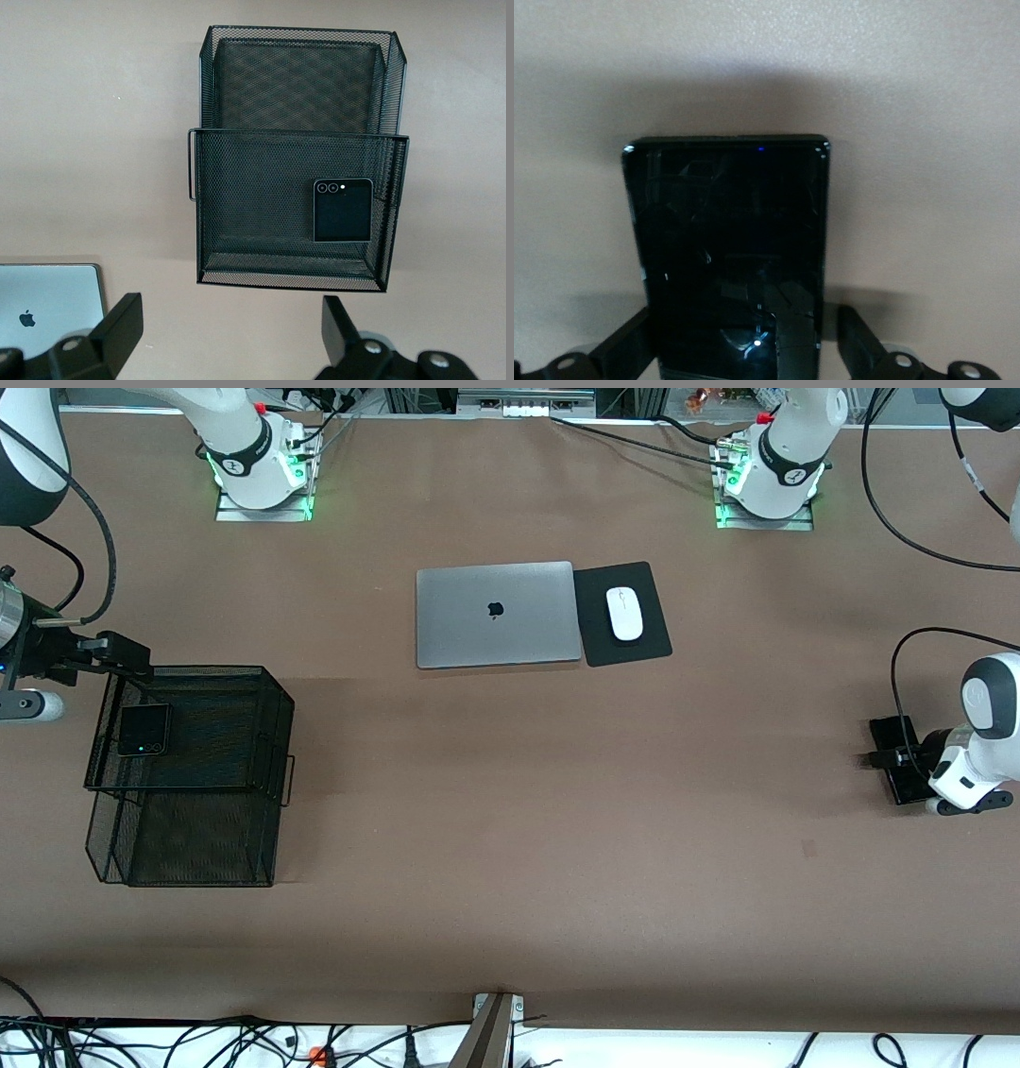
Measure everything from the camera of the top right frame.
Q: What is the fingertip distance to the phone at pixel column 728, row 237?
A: It's 0.070 m.
